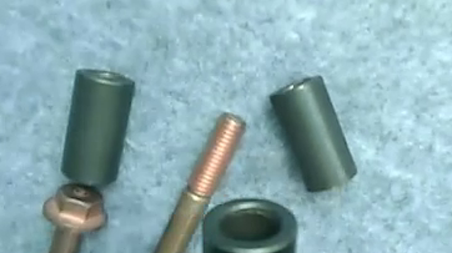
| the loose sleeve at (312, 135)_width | 17 millimetres. |
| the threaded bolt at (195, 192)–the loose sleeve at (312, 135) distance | 44 millimetres. |
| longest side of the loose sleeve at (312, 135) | 34 millimetres. |
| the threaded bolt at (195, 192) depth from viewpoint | 185 millimetres. |
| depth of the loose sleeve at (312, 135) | 172 millimetres. |
